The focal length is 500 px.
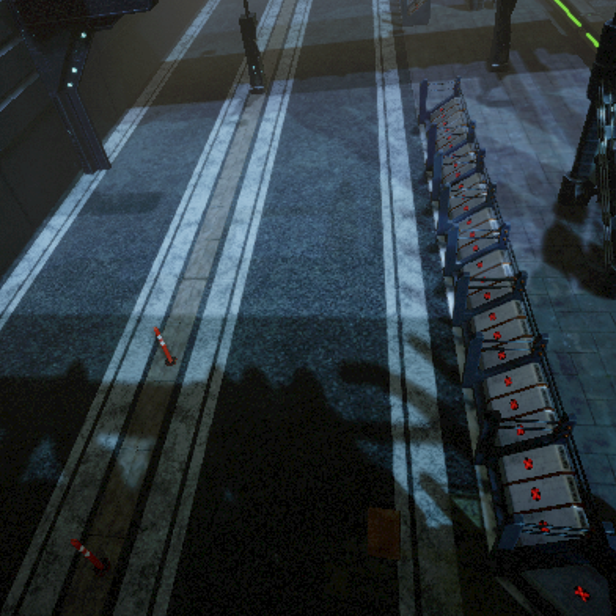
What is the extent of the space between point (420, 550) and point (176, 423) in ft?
13.1

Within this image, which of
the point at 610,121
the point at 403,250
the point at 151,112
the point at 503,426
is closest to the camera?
the point at 503,426

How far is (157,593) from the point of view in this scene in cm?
682

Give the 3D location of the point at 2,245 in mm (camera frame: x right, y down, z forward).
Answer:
(-7189, -1465, 11103)

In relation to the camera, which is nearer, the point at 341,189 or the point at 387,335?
the point at 387,335

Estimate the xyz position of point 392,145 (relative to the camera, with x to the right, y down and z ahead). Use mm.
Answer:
(2204, -4376, 13168)

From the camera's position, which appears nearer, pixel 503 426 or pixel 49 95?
pixel 503 426

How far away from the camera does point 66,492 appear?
7758 mm

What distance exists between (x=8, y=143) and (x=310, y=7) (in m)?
16.5

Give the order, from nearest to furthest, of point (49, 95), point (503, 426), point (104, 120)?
point (503, 426) → point (49, 95) → point (104, 120)

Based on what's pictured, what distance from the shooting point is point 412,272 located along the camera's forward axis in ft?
33.0

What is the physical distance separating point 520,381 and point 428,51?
44.8ft

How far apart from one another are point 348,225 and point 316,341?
325cm

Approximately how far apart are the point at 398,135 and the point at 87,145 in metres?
8.76

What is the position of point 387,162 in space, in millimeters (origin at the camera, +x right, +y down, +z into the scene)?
(1988, -3753, 12656)

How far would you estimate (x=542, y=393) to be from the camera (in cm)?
735

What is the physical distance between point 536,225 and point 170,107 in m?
12.2

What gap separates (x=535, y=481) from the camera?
683 centimetres

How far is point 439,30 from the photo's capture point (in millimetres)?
18022

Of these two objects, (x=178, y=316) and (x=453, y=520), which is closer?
(x=453, y=520)

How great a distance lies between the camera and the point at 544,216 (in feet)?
35.3

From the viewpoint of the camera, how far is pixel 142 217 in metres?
12.2

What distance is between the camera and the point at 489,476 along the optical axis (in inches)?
287
